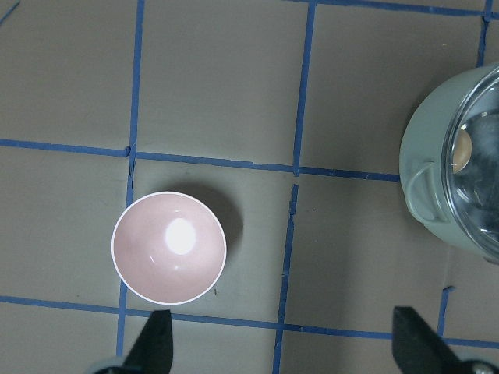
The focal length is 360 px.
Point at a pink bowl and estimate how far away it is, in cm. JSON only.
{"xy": [168, 245], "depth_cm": 52.9}
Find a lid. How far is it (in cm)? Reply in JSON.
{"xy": [470, 160], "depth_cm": 47.6}
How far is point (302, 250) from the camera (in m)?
0.534
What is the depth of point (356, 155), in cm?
52.1
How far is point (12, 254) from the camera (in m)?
0.543
